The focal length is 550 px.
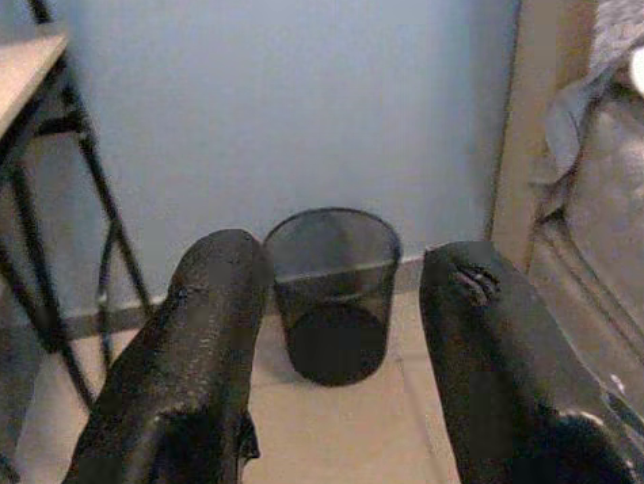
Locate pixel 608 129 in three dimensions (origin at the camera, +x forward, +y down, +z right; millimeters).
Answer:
(733, -150, 381)

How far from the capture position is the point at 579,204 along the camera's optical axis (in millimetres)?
819

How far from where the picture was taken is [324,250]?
1077 millimetres

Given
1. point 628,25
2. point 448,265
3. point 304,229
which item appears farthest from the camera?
point 304,229

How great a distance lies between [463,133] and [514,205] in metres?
0.157

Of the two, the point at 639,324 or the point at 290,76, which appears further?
the point at 290,76

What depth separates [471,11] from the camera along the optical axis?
2.760 feet

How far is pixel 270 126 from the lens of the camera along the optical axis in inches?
35.55

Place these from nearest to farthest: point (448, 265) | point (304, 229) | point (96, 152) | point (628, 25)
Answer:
point (448, 265) < point (628, 25) < point (96, 152) < point (304, 229)

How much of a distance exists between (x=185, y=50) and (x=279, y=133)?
0.203 meters

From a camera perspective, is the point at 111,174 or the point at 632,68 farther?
the point at 111,174

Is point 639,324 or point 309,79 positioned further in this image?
point 309,79

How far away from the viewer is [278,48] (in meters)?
0.828

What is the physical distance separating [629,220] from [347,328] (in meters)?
0.469

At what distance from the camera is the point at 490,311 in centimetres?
7.4

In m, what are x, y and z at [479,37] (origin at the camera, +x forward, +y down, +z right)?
(0.866, -0.326, 0.251)

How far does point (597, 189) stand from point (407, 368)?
0.482 metres

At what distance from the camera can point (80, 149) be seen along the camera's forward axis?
33.98 inches

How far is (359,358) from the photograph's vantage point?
1.014m

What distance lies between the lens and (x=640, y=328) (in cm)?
72.5

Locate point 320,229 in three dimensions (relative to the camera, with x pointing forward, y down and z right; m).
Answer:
(1.046, -0.023, -0.003)

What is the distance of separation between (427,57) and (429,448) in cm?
64.4

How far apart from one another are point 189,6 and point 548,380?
0.825 m
